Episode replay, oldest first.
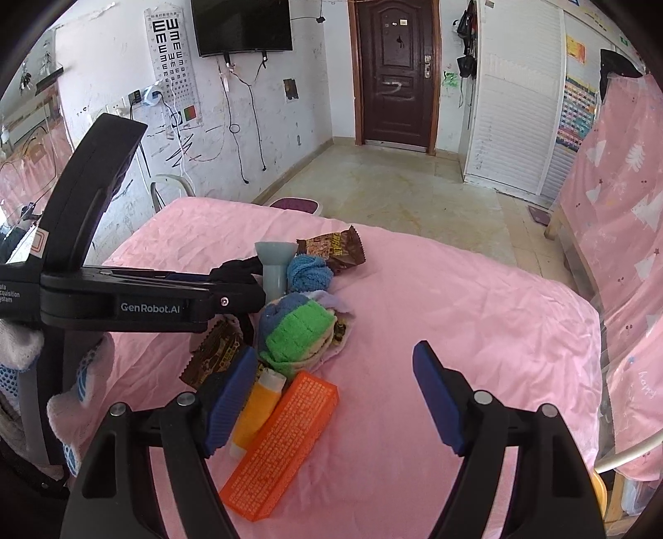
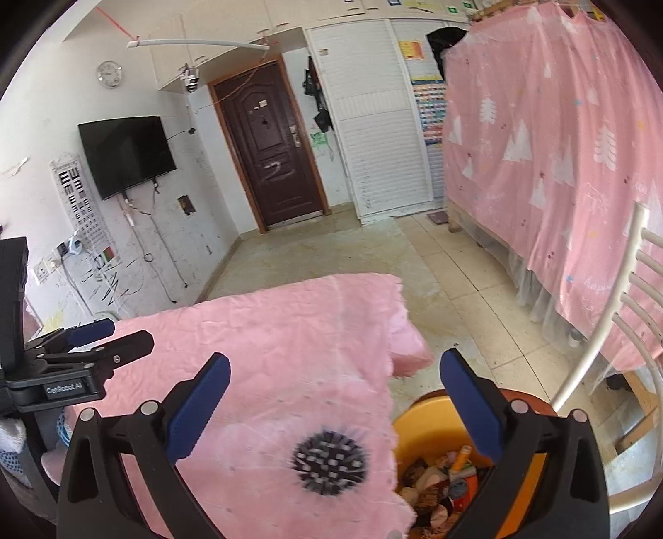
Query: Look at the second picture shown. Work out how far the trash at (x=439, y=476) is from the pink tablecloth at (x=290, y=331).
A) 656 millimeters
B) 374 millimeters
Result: B
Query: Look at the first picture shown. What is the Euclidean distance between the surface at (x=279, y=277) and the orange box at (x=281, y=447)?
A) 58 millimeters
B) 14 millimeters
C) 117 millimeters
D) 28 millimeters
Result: C
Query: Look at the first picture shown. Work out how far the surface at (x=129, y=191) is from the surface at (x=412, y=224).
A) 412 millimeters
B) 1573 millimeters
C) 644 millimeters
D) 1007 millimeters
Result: B
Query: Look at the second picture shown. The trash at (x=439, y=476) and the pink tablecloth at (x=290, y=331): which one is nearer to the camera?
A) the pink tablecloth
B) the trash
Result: A
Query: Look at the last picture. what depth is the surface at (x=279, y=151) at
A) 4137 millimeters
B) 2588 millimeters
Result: B
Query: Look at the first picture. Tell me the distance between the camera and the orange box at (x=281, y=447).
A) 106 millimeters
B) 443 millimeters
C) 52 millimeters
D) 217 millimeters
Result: A
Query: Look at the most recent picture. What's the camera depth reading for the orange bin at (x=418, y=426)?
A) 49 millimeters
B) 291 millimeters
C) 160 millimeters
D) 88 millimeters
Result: B
